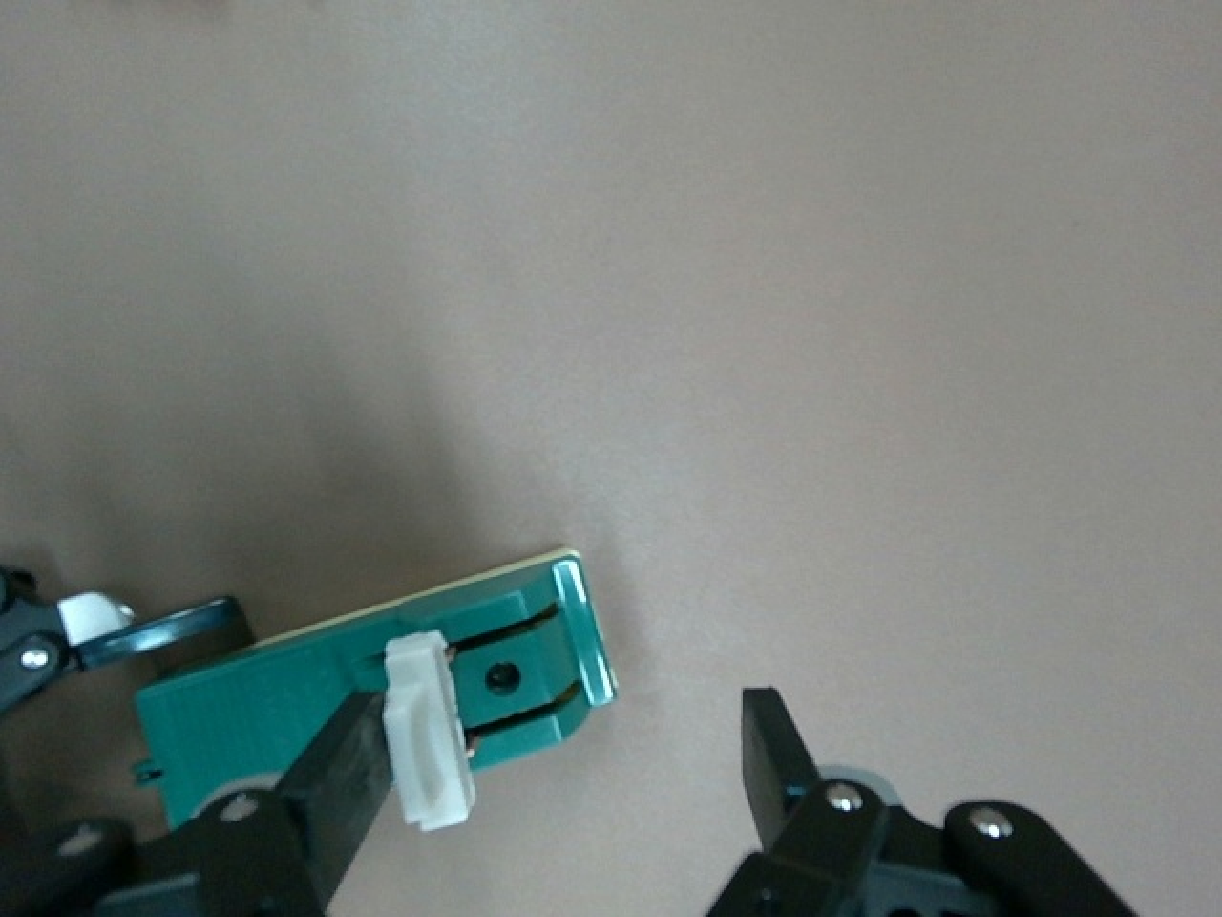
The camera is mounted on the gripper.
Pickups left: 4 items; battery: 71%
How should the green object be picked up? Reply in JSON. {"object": "green device", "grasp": "hold the green body by its long sides", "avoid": "pushing or pulling the white crosspiece", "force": "gentle but firm"}
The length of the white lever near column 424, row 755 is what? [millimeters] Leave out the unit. 38
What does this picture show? A green device with a white crosspiece lies on a plain greyish-beige surface, with black gripper jaws along the bottom edge and part of another dark mechanism at the left.
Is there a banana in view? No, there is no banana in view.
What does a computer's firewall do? Filters network traffic
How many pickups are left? There are 4 items left to pick up.
